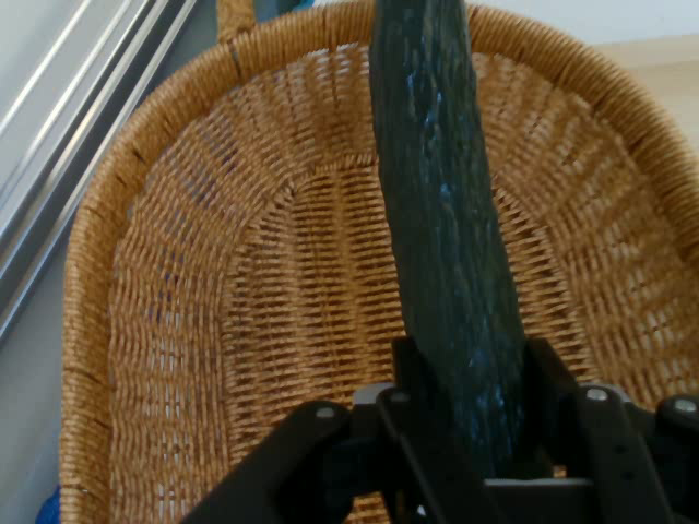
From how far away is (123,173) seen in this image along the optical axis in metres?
0.312

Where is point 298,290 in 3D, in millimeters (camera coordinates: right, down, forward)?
(-26, 15, 337)

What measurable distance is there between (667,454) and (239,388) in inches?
8.55

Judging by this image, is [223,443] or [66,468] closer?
[66,468]

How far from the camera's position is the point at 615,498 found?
98 millimetres

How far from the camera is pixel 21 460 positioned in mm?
329

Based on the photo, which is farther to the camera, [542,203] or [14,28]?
[14,28]

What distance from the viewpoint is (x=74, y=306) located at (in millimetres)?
274

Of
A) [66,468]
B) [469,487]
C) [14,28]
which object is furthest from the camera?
[14,28]

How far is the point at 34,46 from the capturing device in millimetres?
452

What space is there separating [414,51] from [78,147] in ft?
0.995

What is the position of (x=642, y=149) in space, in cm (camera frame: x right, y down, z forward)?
(13.3, -5.1, 30.2)

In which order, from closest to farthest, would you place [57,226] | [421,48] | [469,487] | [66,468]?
1. [469,487]
2. [421,48]
3. [66,468]
4. [57,226]

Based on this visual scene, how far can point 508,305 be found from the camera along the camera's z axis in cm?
16.3

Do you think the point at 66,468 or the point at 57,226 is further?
the point at 57,226

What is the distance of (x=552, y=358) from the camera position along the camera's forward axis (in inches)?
6.17

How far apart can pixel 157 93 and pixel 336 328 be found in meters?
0.143

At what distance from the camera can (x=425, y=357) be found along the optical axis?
6.37 inches

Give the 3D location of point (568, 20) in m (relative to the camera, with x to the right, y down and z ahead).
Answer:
(0.138, -0.153, 0.422)

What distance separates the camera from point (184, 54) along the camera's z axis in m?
0.463

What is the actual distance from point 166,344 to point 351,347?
87 mm

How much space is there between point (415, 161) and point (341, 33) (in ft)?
0.659

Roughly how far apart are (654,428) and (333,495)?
6.8 centimetres
